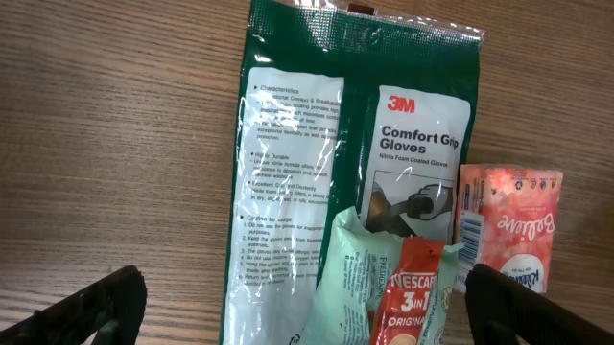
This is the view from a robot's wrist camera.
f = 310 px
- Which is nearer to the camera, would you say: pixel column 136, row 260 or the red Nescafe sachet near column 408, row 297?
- the red Nescafe sachet near column 408, row 297
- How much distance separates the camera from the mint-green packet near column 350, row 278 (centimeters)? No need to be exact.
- 14cm
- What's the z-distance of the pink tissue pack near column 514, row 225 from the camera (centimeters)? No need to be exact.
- 17cm
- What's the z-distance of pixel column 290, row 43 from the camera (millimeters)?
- 169mm
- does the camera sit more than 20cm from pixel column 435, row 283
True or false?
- false
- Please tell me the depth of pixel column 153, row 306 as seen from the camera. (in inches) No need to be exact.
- 7in
